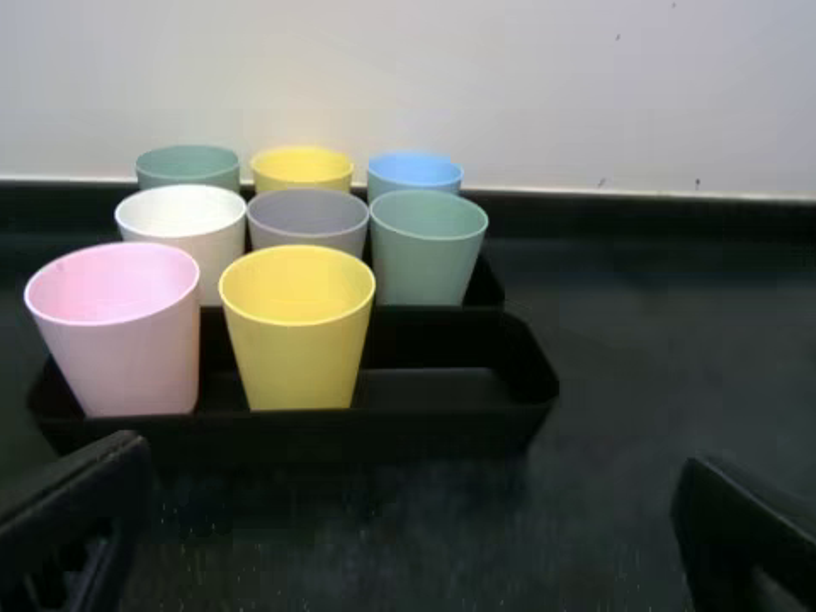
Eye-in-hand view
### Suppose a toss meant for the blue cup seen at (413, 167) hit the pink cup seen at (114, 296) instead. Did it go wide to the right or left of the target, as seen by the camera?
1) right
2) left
2) left

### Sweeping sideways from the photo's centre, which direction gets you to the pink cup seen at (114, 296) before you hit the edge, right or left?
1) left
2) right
1) left

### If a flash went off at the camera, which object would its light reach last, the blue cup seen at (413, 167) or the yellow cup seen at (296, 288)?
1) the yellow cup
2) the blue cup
2) the blue cup

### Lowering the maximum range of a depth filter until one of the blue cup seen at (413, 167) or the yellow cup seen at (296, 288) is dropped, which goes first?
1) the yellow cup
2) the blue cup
2) the blue cup

